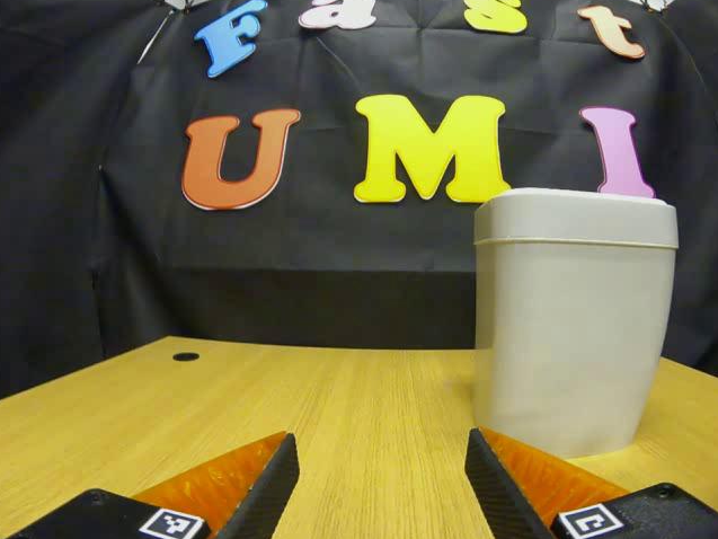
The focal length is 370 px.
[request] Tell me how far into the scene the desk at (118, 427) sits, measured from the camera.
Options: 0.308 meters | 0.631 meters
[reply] 0.308 meters
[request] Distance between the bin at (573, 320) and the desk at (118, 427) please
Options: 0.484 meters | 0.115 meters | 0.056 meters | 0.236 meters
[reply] 0.484 meters
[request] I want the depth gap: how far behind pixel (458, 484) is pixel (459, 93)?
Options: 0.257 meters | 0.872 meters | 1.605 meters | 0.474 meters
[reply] 0.474 meters
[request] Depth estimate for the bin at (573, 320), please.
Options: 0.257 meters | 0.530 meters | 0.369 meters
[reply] 0.257 meters
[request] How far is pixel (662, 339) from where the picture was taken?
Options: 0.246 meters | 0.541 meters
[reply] 0.246 meters
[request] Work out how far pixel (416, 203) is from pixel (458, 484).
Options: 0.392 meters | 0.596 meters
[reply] 0.596 meters
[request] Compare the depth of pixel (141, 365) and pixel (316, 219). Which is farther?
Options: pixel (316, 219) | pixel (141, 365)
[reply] pixel (316, 219)
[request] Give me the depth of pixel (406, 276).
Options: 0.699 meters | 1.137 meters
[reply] 0.699 meters
